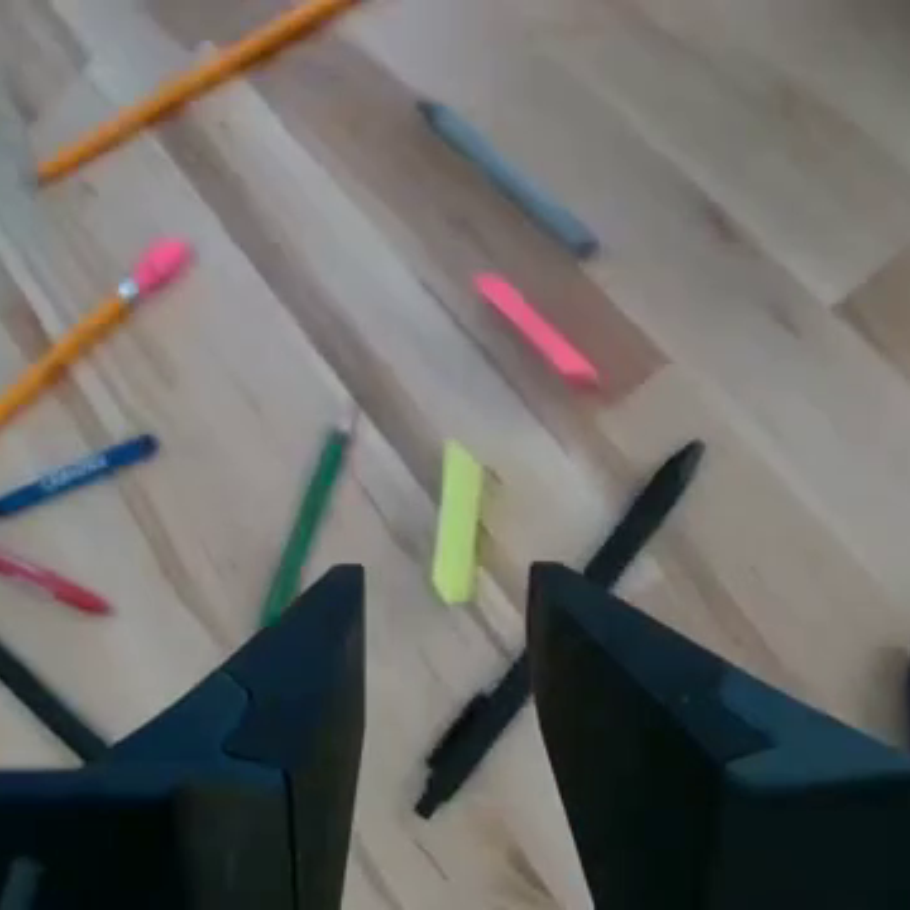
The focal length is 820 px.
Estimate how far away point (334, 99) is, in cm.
31.2
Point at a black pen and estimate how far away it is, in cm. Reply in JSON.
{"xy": [466, 744], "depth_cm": 25.9}
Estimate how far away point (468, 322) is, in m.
0.282
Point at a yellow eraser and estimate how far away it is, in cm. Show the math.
Position in the image: (458, 468)
Edges: (451, 603), (465, 452)
Size in the image = √((465 − 451)² + (603 − 452)²) = 152 px
Actual size ≈ 4.8 cm
Distance = focal length × actual size / size in the image = 820 × 4.8 / 152 = 25.9 cm
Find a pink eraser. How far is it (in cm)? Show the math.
Position in the image: (499, 291)
Edges: (480, 273), (592, 385)
Size in the image = √((592 − 480)² + (385 − 273)²) = 158 px
Actual size ≈ 5.0 cm
Distance = focal length × actual size / size in the image = 820 × 5.0 / 158 = 25.9 cm
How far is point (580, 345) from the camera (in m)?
0.268
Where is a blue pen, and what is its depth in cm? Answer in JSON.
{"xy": [84, 471], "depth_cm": 32.5}
